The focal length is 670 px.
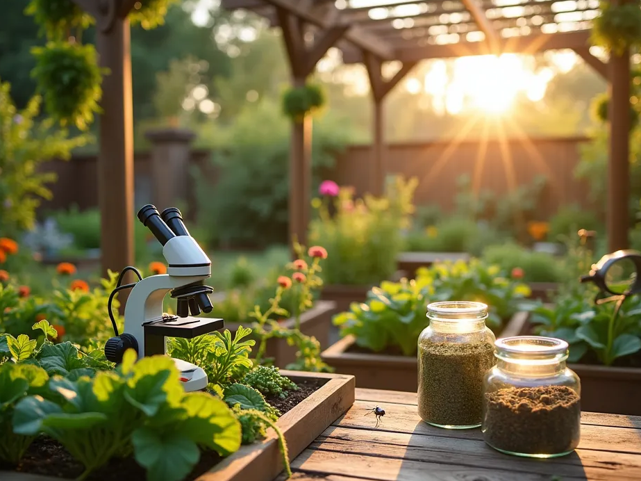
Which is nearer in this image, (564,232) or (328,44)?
(328,44)

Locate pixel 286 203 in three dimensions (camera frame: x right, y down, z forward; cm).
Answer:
(-55, -60, 1097)

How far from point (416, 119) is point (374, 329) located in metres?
30.9

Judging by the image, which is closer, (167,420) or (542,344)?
(167,420)

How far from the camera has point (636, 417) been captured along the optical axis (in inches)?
68.0

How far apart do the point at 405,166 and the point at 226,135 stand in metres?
4.93

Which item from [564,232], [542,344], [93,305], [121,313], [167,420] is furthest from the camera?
[564,232]

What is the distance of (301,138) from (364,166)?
5118 mm

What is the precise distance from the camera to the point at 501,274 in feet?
13.7

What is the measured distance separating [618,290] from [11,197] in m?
4.66

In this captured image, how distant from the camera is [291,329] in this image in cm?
359

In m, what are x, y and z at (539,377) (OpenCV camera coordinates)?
(0.46, 0.29, 1.42)

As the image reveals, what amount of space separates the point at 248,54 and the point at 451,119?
445 inches

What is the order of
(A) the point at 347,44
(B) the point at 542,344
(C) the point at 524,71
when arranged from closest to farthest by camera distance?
(B) the point at 542,344, (A) the point at 347,44, (C) the point at 524,71

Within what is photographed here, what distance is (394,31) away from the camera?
6513 mm

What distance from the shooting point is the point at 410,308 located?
2.83m

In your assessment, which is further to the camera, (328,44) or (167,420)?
(328,44)

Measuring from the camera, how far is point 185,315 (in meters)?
1.54

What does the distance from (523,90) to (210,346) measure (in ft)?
88.1

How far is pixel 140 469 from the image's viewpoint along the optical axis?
124 centimetres

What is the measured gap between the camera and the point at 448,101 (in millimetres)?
30166

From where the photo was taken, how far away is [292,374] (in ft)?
6.36

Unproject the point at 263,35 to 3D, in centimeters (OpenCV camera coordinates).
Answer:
(-202, -728, 2399)
